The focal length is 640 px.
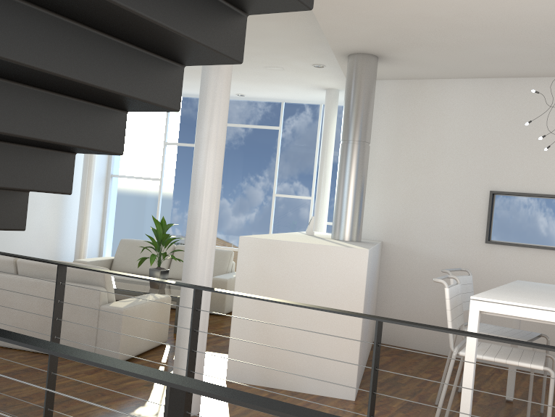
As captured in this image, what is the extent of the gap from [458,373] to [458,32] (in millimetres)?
2029

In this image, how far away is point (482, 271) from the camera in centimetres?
501

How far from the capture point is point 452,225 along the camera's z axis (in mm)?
5134

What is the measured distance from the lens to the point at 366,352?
4466 millimetres

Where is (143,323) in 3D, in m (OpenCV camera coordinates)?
(-0.86, 0.73, 4.09)

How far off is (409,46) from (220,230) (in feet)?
14.9

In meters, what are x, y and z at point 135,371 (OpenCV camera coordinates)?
(-0.25, 0.28, 1.10)

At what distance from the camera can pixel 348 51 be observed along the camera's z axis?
4618mm

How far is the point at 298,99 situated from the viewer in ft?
26.0

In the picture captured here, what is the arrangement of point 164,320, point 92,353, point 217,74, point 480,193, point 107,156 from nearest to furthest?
point 92,353
point 217,74
point 164,320
point 480,193
point 107,156

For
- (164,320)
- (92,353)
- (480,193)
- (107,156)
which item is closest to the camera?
(92,353)

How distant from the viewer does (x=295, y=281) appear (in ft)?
12.0

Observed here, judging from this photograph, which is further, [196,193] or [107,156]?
[107,156]

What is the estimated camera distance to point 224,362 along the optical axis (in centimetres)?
414

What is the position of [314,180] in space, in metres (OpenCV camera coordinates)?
(0.46, -0.36, 8.12)

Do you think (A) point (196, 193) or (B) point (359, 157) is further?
(B) point (359, 157)

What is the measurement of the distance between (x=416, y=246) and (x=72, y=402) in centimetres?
311

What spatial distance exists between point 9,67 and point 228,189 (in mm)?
6660

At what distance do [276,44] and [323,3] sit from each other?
181 cm

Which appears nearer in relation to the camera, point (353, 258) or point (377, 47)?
point (353, 258)

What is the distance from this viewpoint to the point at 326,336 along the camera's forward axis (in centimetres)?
362

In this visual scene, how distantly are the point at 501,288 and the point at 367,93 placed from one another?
6.38ft

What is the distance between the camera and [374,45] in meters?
4.40
